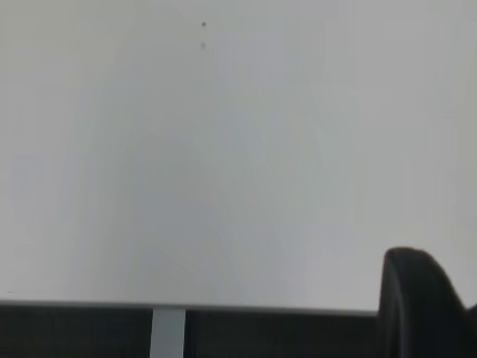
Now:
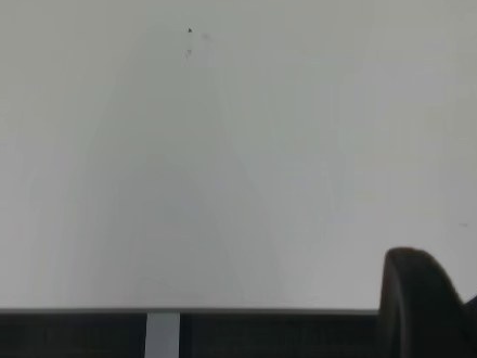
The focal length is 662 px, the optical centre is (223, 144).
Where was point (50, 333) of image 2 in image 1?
[57, 324]
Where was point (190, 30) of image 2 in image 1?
[200, 26]
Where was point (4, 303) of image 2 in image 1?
[13, 294]
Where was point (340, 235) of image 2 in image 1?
[349, 234]
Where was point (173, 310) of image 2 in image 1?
[176, 307]
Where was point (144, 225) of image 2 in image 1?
[153, 219]
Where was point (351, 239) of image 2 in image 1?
[360, 238]
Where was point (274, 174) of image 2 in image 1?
[284, 171]
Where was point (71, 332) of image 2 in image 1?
[78, 323]
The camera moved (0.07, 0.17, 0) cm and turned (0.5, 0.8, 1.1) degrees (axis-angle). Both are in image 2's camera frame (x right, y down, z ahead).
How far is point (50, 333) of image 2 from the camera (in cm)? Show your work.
Match in image 1: (57, 324)
Lens distortion: small
Corrected for the turn = (57, 324) rotated by (-0.5, -0.8, -1.1) degrees = (50, 334)
Shift in y = 334 − 333 = 1 px, too small to triangulate
Estimated depth ≈ 128.8 cm
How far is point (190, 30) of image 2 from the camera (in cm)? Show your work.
Match in image 1: (200, 26)
Lens distortion: small
Corrected for the turn = (200, 26) rotated by (-0.5, -0.8, -1.1) degrees = (189, 32)
Shift in y = 32 − 30 = 2 px, too small to triangulate
Estimated depth ≈ 56.1 cm
